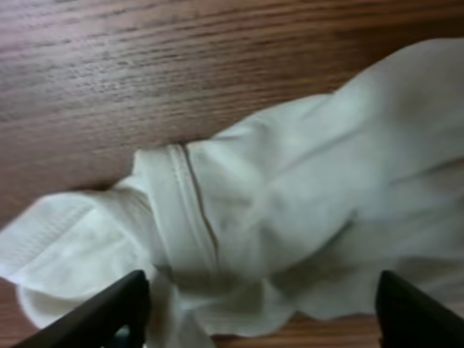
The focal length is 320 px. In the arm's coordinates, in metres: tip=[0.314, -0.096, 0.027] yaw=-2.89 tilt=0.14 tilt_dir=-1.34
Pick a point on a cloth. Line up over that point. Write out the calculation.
Cloth: pixel (398, 174)
Going straight down, the gripper lands at: (262, 240)
Error right in the picture: about 0.050 m
Error up in the picture: about 0.026 m
Picture right, in the arm's axes = (cos(yaw), sin(yaw)) = (cos(-2.89), sin(-2.89)) = (-0.969, -0.249)
Picture up, in the arm's axes = (-sin(yaw), cos(yaw)) = (0.249, -0.969)
Move = error right * picture right + error up * picture up = 0.050 * (-0.969, -0.249) + 0.026 * (0.249, -0.969) = (-0.042, -0.038) m
Goal = tip + move = (0.314, -0.096) + (-0.042, -0.038) = (0.272, -0.134) m
Length of the move = sqrt((-0.042)^2 + (-0.038)^2) = 0.057 m
Lined up before moving (within 0.02 m)? 0.057 >= 0.02, so no
